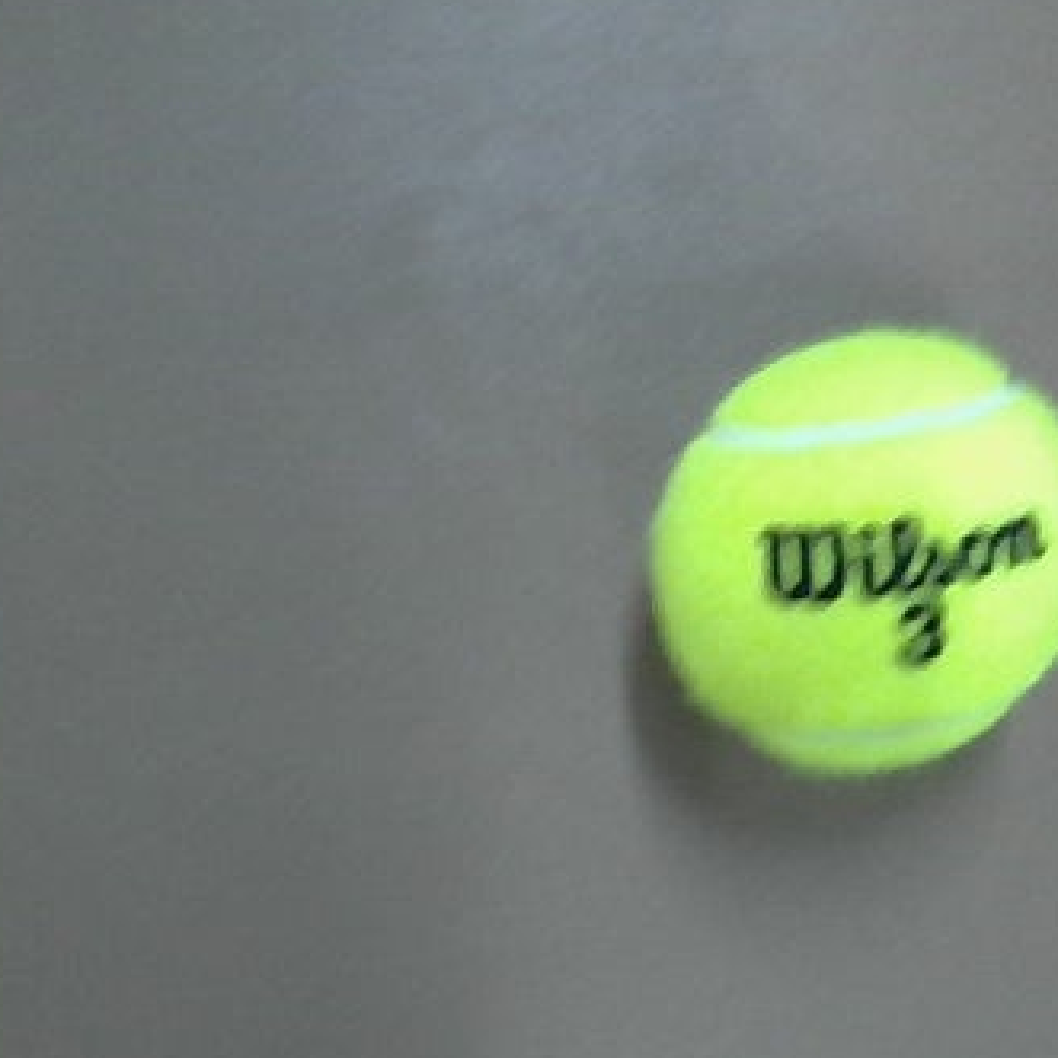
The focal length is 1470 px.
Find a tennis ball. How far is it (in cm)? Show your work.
Pixel: (874, 516)
Opposite edges: (742, 730), (1005, 372)
Span in pixels = √((1005 − 742)² + (730 − 372)²) = 444 px
Actual span ≈ 6.8 cm
Distance from the camera = focal length × actual span / span in pixels = 1470 × 6.8 / 444 = 22.5 cm
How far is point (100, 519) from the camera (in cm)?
27.1
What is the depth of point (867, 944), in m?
0.272
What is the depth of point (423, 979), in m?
0.270
